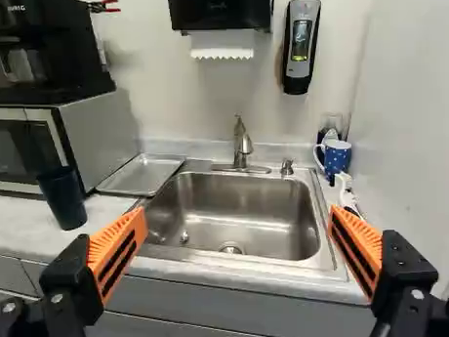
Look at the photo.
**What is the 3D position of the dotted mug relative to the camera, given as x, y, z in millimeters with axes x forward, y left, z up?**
(811, -359, 7)

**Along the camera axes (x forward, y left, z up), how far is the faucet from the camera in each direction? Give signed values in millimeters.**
(724, -30, 46)

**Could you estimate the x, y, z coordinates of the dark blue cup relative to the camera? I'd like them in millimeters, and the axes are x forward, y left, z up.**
(601, 448, -102)

